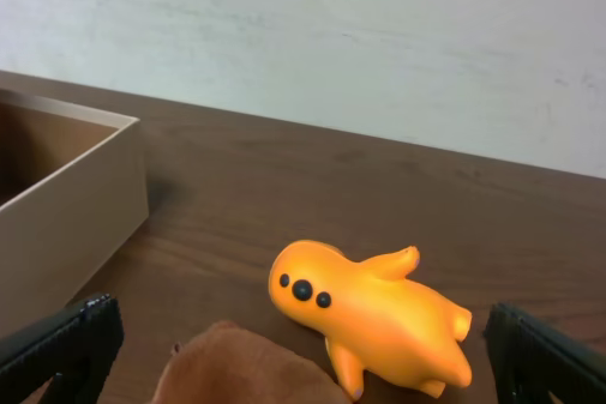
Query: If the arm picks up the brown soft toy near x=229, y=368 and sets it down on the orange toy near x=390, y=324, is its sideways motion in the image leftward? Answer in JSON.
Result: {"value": "no"}
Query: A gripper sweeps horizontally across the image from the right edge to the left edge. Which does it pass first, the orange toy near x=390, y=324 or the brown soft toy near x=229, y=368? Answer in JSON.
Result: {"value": "the orange toy"}
